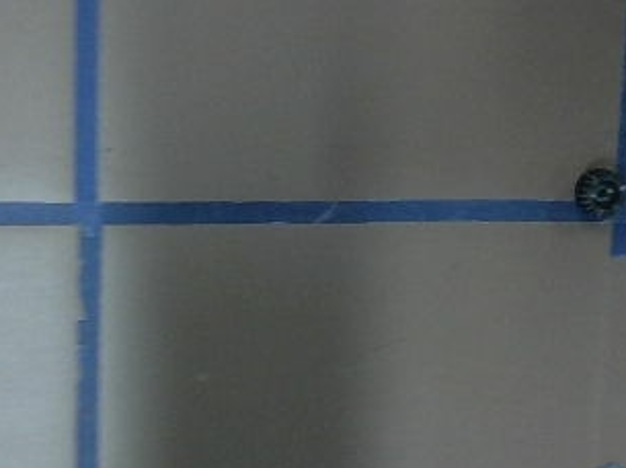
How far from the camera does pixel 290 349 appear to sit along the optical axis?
0.439 m

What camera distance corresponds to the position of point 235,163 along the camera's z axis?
42.0cm

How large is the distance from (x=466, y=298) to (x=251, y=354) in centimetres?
10.2

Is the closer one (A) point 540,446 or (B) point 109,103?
(B) point 109,103

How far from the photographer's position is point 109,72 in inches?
15.96

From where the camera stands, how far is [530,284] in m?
0.448

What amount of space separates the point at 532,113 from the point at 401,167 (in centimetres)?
6.5

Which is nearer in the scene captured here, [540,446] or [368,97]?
[368,97]

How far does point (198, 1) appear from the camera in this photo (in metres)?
0.403

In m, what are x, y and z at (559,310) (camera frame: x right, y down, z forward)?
(0.116, 0.036, 0.452)

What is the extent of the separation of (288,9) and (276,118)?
0.047 meters

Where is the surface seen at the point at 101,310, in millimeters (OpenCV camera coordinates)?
(-93, 34, 425)

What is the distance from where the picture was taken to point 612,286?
17.84 inches

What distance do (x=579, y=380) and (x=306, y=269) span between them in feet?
0.471

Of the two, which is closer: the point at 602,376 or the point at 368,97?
the point at 368,97

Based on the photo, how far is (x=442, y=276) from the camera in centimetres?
44.1

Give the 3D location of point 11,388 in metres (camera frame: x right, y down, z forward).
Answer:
(-0.133, 0.068, 0.427)

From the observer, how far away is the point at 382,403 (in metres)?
0.450

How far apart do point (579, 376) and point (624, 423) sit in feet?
0.114

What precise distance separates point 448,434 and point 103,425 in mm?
159

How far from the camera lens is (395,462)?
45.7 centimetres
